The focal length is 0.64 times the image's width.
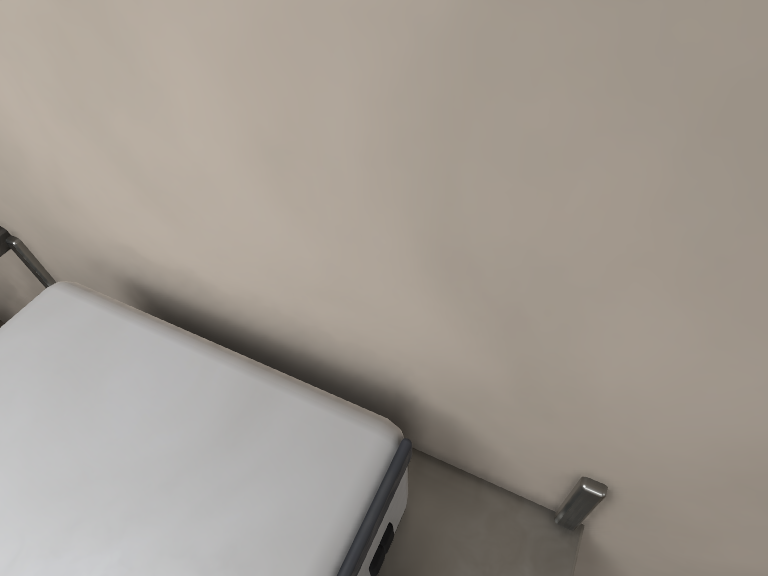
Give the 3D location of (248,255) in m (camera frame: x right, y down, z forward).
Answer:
(-0.183, -0.044, 0.676)

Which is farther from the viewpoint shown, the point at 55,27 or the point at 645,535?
the point at 645,535

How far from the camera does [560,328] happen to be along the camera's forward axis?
19.67 inches

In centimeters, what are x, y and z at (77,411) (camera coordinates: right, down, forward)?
(-41.3, 16.6, 67.2)

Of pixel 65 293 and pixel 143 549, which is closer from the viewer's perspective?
pixel 143 549

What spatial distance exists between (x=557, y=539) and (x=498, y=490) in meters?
0.113

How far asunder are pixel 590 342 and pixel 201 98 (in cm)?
45.5

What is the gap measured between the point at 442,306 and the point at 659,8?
34.6 centimetres

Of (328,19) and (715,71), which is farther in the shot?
(328,19)

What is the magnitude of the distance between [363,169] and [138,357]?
475 millimetres

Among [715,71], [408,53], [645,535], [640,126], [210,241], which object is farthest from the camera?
[645,535]

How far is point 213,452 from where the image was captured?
62.7 centimetres

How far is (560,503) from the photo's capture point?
79.6cm

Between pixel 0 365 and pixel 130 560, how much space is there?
0.378m

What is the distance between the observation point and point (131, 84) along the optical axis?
0.528 m

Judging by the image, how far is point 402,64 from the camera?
1.213 feet

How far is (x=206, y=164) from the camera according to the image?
570 mm

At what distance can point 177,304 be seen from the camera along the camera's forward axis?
925mm

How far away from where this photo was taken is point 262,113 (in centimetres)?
47.1

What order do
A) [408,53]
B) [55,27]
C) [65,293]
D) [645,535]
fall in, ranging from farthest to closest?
[65,293], [645,535], [55,27], [408,53]

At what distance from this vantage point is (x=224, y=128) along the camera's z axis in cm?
51.1

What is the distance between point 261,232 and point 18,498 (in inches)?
17.03

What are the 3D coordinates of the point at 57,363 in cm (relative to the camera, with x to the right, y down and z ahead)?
(-47.3, 10.9, 72.4)
